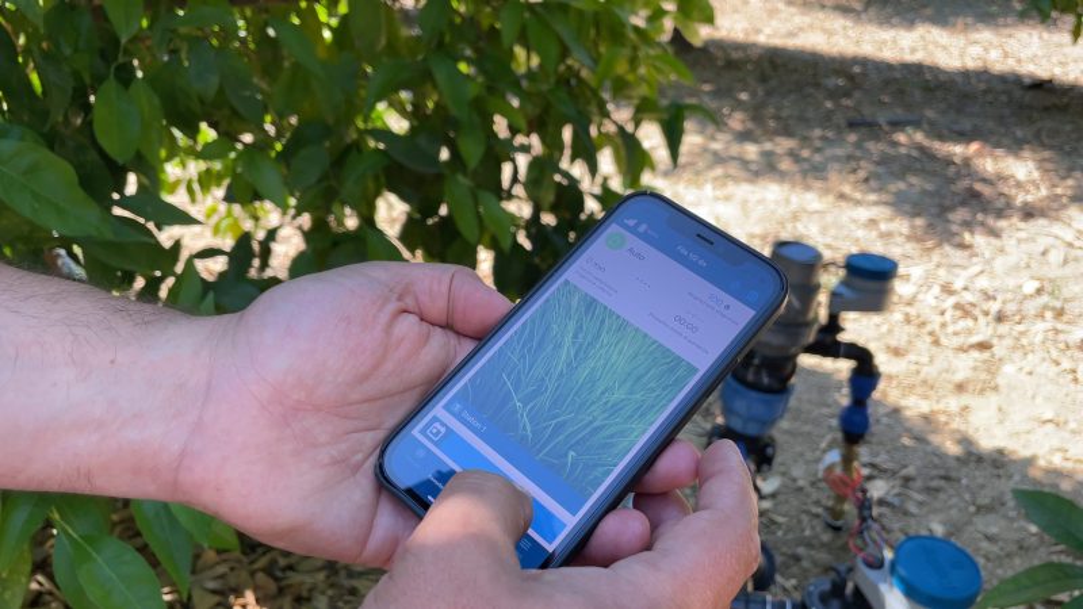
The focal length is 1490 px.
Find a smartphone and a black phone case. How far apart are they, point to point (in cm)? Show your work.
Smartphone: pixel (592, 371), depth ≈ 56.8 cm
Black phone case: pixel (659, 439), depth ≈ 54.6 cm
Gap in the image plane ≈ 3.4 cm
Depth gap = 56.8 - 54.6 = 2.2 cm
Distance = √(gap in the image plane² + depth gap²) = √(3.4² + 2.2²) = 4.0 cm
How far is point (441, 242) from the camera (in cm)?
73.2
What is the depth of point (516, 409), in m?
0.56
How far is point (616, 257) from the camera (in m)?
0.59
